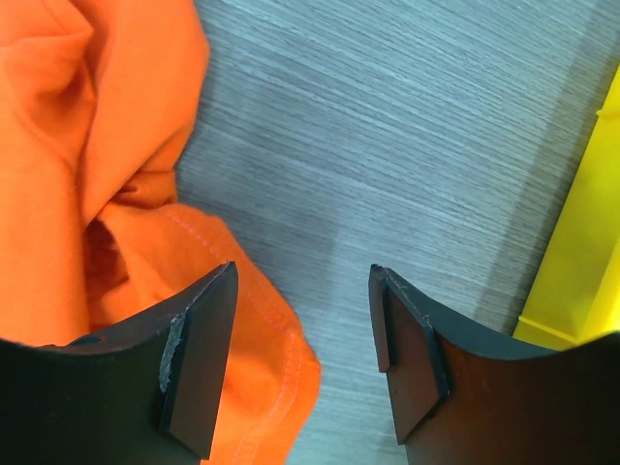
In the real scene, the yellow bin located at [582, 253] and the surface at [376, 140] are separated by 0.124 m, point to point.
In this image, the depth of the yellow bin located at [582, 253] is roughly 0.197 m.
The depth of the surface at [501, 219] is 0.217 m.
The z-distance from the camera to the surface at [376, 140] is 0.195 m.
Looking through the camera, the surface at [227, 119] is about 0.178 m away.
